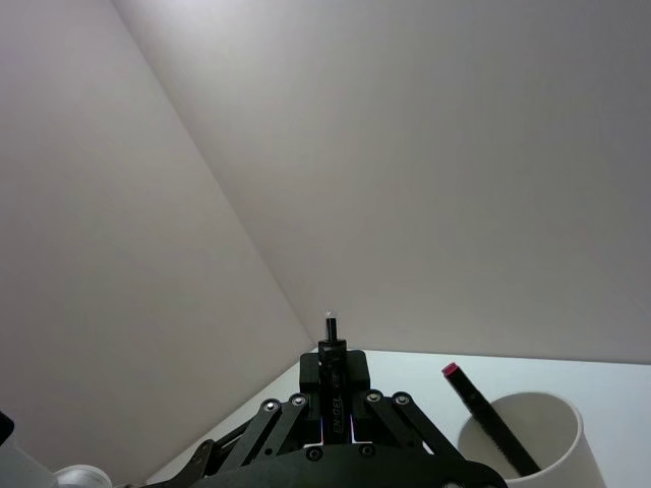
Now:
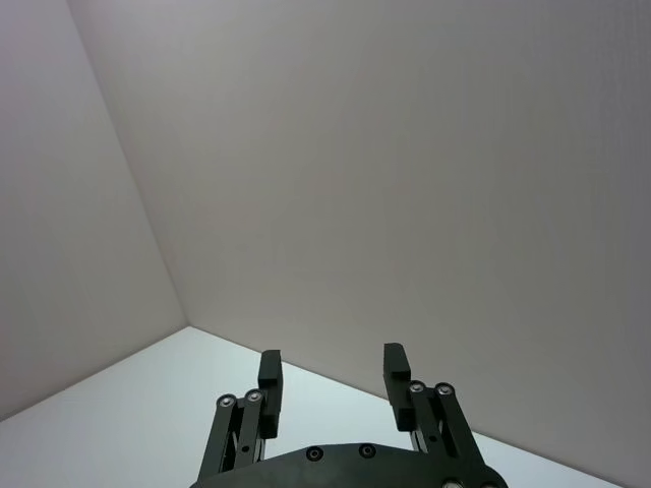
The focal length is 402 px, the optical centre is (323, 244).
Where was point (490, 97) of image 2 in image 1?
[501, 99]
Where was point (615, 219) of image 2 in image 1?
[617, 155]
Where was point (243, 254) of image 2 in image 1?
[350, 270]
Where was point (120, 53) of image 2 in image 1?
[225, 146]
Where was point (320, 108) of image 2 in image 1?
[384, 141]
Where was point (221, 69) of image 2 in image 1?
[304, 135]
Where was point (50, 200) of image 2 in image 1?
[198, 266]
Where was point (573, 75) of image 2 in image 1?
[551, 70]
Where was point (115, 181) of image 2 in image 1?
[237, 241]
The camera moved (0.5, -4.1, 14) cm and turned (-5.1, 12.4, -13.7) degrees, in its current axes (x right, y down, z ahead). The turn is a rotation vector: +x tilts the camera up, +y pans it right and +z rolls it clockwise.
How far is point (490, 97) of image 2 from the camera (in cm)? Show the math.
Same point in image 1: (501, 99)
Lens distortion: small
Corrected for the turn = (501, 99) rotated by (5.1, -12.4, 13.7) degrees = (440, 105)
Shift in x = 440 − 490 = -50 px
Pixels from centre = 440 − 323 = 117 px
Depth = (focal length × move right − pixels from centre × move ahead) ÷ shift = (402 × 0.5 − 117 × 14) ÷ (-50) = (201 − 1638) ÷ (-50) = -1437 ÷ (-50) = 28.7 cm
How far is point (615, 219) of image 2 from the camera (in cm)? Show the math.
Same point in image 1: (617, 155)
Lens distortion: small
Corrected for the turn = (617, 155) rotated by (5.1, -12.4, 13.7) degrees = (519, 186)
Shift in x = 519 − 615 = -96 px
Pixels from centre = 519 − 323 = 196 px
Depth = (focal length × move right − pixels from centre × move ahead) ÷ shift = (402 × 0.5 − 196 × 14) ÷ (-96) = (201 − 2744) ÷ (-96) = -2543 ÷ (-96) = 26.5 cm
